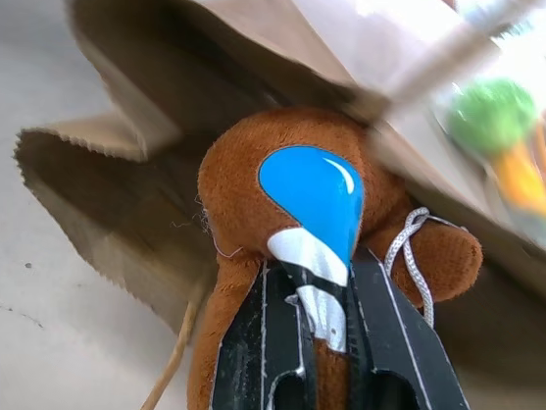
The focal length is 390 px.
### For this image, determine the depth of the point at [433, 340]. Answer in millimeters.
63 millimeters from the camera.

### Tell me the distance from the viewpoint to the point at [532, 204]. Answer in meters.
Roughly 0.341 meters.

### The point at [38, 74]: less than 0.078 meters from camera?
No.

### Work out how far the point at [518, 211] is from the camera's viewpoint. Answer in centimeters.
It's about 35.2 centimeters away.

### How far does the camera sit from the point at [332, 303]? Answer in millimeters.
Roughly 67 millimeters from the viewpoint.

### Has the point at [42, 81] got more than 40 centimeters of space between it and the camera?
No.

